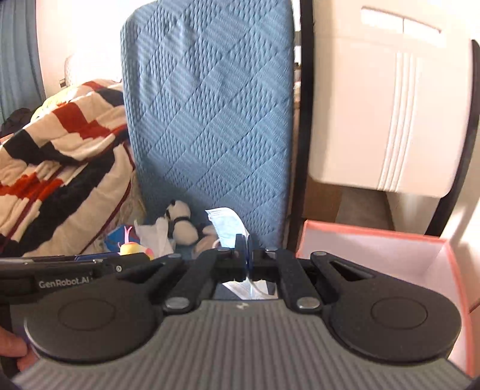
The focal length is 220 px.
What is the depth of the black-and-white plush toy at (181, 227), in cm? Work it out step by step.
Actual span ≈ 10.8 cm
Edges: (172, 200), (188, 245)
Span in the image = sqrt((188 - 172)^2 + (245 - 200)^2) = 48 px
Distance from the camera = focal length * actual span / span in the image = 220 * 10.8 / 48 = 49.5 cm
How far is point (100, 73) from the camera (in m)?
1.232
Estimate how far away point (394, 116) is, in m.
0.276
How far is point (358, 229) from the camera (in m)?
0.345
